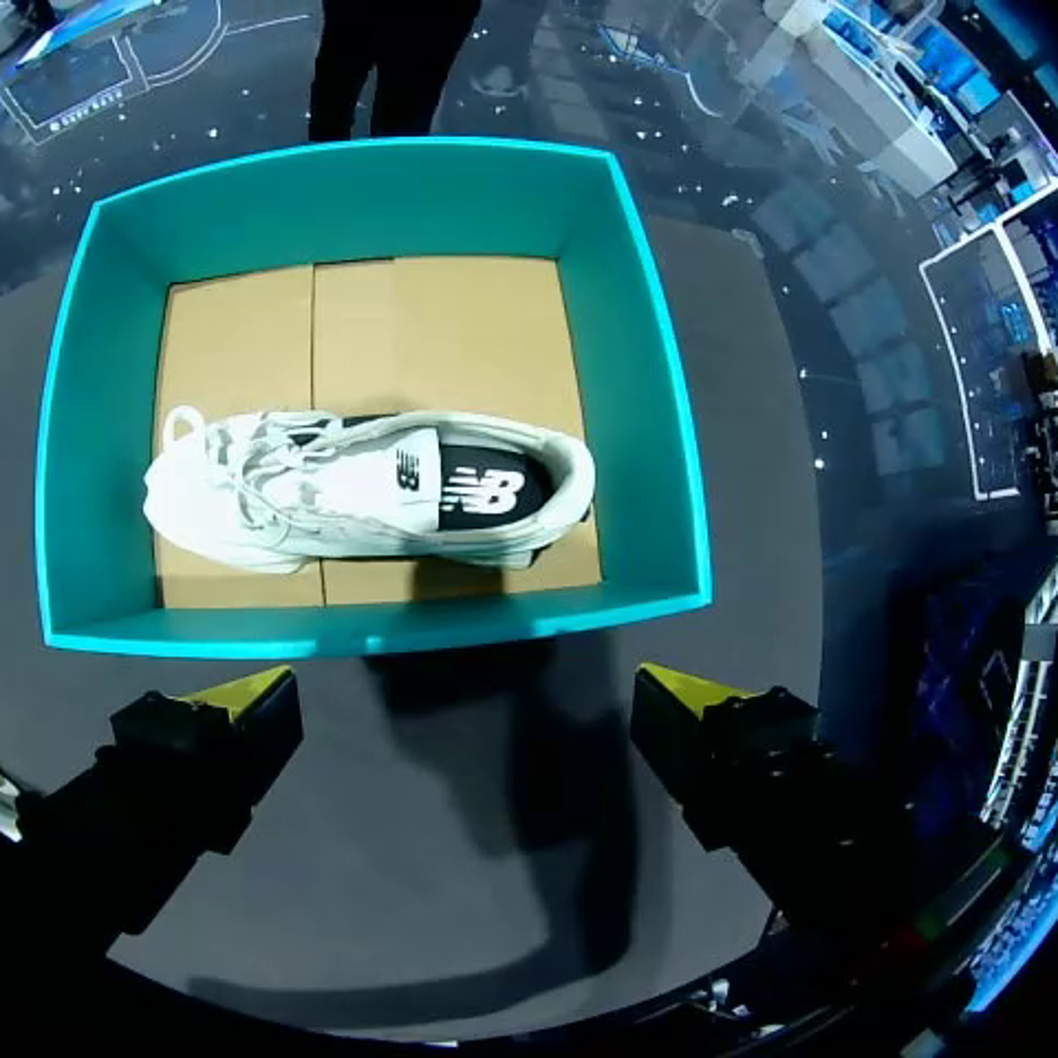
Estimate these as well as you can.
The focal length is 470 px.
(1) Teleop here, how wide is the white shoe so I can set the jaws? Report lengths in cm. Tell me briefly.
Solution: 7.5 centimetres wide.
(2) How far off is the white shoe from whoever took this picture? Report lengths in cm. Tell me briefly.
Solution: About 24.0 centimetres.
